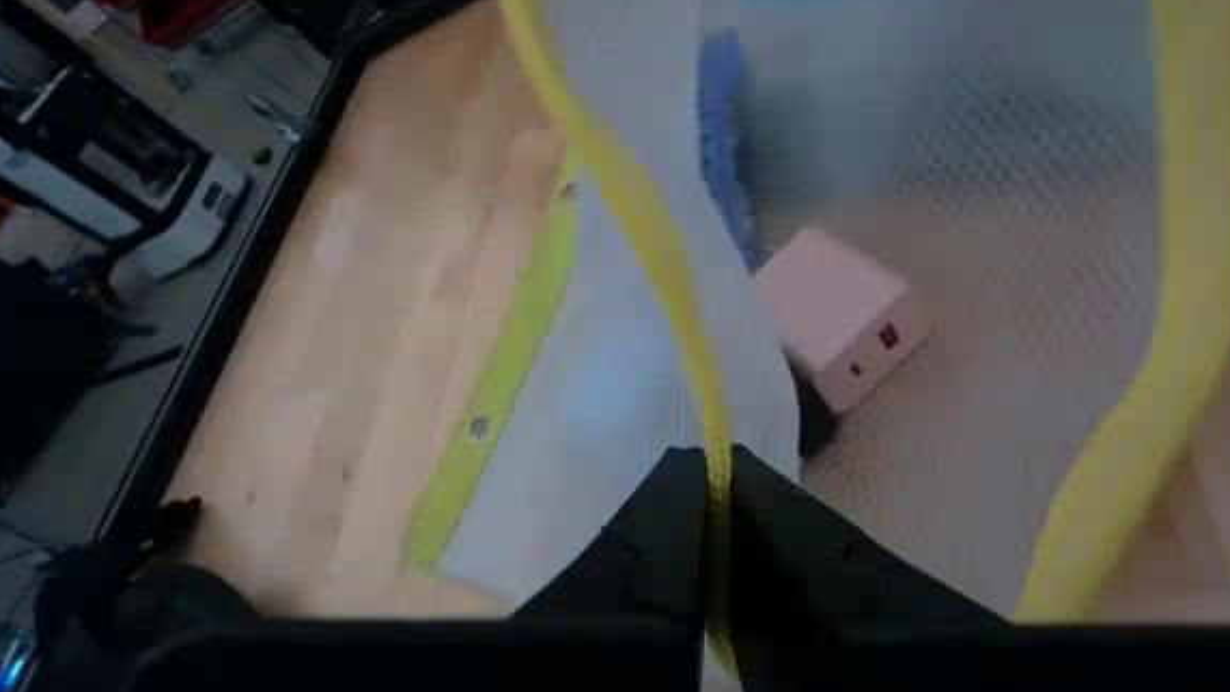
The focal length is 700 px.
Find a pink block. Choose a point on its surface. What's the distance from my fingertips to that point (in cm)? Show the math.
Where the fingertips would meet: pixel (705, 473), depth ≈ 11.0 cm
Pink block: pixel (841, 311), depth ≈ 20.4 cm
Forward = object depth - fingertip depth = 20.4 - 11.0 = 9.4 cm
Right of the fingertips ≈ 4.9 cm
Down from the fingertips ≈ -3.1 cm
Distance = √(forward² + right² + down²) = √(9.4² + 4.9² + (-3.1)²) = 11.0 cm
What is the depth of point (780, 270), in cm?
22.3
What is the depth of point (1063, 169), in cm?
21.6
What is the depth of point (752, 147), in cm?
27.8
